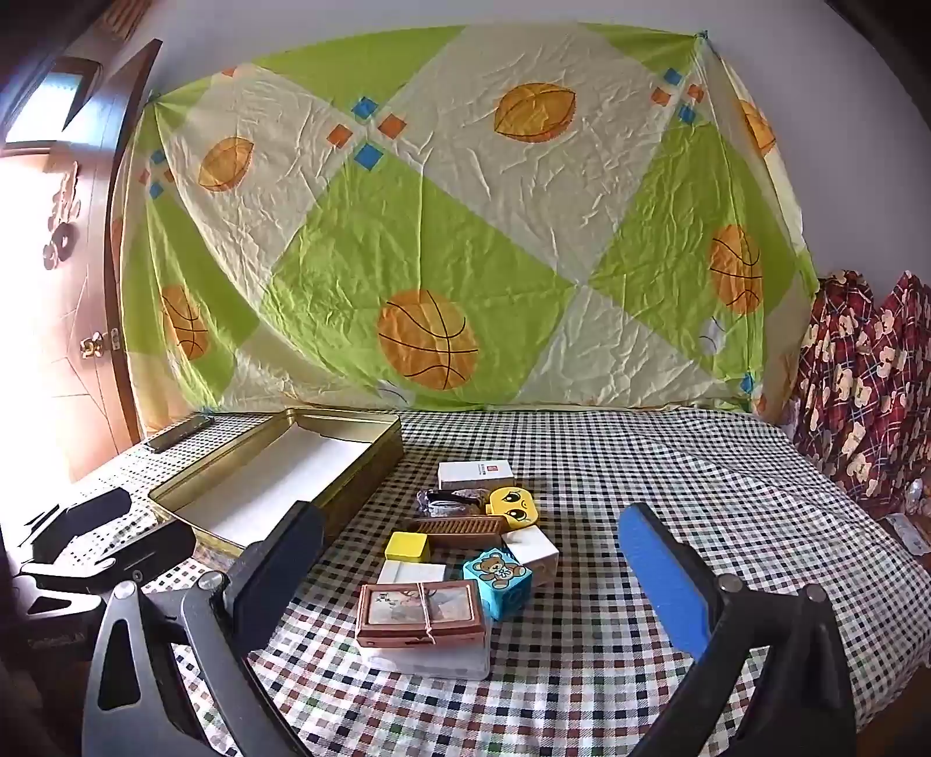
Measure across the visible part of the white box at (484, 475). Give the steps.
True span ≈ 7.6 cm
Opposite edges: (438, 475), (512, 475)
Span in pixels = 512 - 438 = 74 px
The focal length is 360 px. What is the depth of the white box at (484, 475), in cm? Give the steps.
Depth = focal length · true span / span in pixels = 360 · 7.6 / 74 = 37.0 cm
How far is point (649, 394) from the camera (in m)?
0.546
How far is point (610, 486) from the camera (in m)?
0.367
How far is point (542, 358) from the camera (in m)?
0.542
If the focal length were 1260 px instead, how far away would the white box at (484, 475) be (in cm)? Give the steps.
Depth = focal length · true span / span in pixels = 1260 · 7.6 / 74 = 129.4 cm
